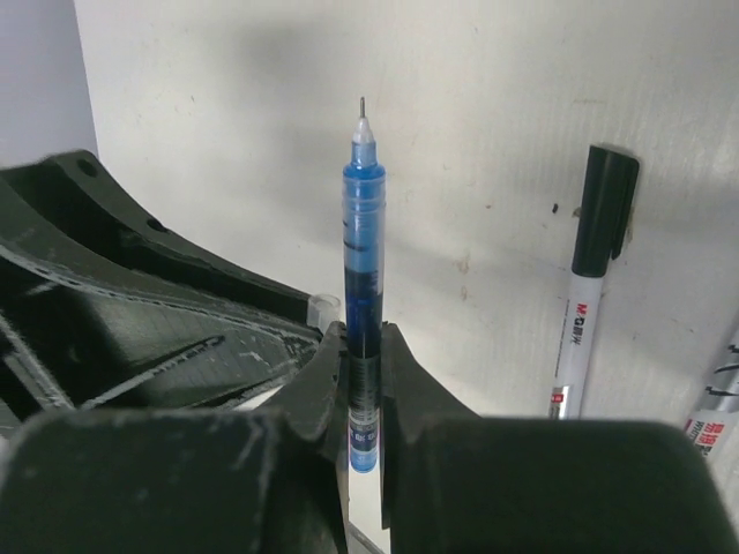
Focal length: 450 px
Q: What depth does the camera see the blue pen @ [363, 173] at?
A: 0.092 m
